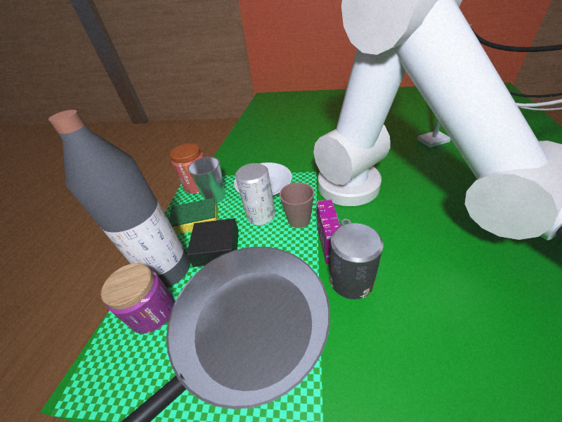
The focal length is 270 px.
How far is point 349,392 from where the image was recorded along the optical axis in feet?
1.14

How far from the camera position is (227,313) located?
439 millimetres

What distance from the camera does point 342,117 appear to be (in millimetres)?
500

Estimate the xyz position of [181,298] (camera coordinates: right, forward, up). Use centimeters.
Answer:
(-15.9, 42.7, -14.0)

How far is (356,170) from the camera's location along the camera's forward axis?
0.53 meters

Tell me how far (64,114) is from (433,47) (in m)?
0.46

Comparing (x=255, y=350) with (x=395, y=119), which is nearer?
(x=255, y=350)

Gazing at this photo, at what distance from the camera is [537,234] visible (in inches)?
14.80

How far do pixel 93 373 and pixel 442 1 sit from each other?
692 mm

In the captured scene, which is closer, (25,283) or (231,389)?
(231,389)

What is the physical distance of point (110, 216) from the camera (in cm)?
36.6

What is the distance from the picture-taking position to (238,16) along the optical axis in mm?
2223

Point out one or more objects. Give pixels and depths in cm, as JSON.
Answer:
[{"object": "pan", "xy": [244, 331], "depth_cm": 41.4}, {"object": "cup", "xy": [296, 196], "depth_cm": 57.3}, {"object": "box", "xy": [326, 225], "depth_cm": 45.9}, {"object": "jar", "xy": [138, 297], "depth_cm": 37.9}]

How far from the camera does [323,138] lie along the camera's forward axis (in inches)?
21.19

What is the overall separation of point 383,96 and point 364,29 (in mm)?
105

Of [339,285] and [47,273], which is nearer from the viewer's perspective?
[339,285]

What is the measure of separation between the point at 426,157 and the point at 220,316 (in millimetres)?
626

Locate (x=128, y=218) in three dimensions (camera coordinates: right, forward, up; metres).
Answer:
(-0.215, 0.379, -0.010)
